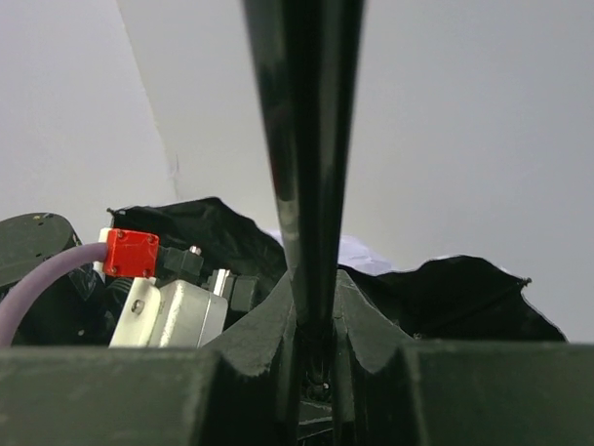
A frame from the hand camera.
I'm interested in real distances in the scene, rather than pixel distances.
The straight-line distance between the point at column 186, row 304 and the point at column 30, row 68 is 63.7 centimetres.
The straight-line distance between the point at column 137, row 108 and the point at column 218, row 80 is 21.8 centimetres.
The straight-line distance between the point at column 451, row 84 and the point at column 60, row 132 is 60.9 centimetres.
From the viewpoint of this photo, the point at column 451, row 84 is 45.1 centimetres away.
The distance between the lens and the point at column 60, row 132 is 71.0 centimetres.
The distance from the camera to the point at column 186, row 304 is 17.8 centimetres.
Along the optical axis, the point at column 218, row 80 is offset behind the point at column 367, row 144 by 10.8 centimetres.
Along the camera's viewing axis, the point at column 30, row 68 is 64.5 centimetres out.
